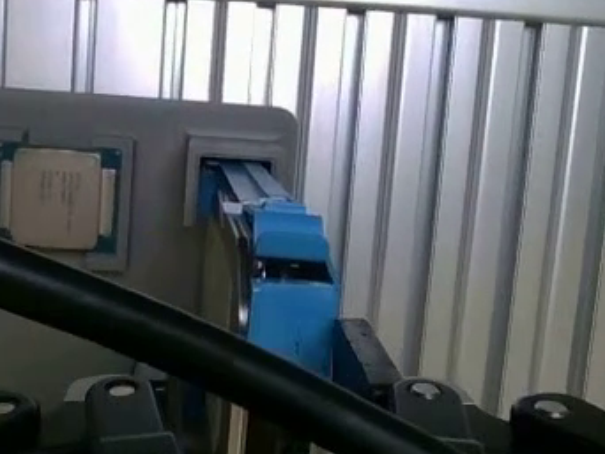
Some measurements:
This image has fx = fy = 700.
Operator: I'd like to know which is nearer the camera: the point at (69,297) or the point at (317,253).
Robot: the point at (69,297)
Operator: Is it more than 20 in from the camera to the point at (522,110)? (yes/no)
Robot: no
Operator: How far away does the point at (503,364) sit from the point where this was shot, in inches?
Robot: 13.8 in
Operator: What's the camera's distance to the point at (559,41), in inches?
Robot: 12.7 in
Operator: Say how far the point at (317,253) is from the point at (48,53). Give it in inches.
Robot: 7.6 in
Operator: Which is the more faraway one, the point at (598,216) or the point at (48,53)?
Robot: the point at (598,216)
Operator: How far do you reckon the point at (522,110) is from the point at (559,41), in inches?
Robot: 1.4 in
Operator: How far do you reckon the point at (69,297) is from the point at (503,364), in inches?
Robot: 11.9 in
